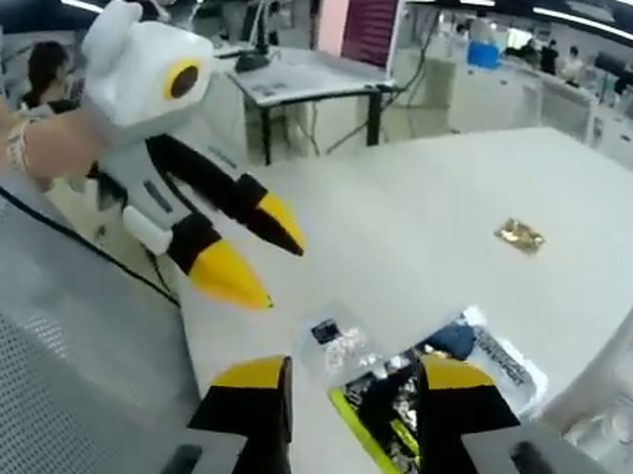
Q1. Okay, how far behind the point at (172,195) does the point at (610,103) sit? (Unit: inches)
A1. about 97.8 inches

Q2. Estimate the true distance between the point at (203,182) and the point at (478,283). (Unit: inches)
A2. about 11.1 inches

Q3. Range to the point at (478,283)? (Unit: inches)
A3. about 11.9 inches

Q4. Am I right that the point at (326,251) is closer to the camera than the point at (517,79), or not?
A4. yes

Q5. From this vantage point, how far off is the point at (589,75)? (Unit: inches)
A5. about 109.5 inches

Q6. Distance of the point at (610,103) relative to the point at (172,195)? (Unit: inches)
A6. about 207.4 inches

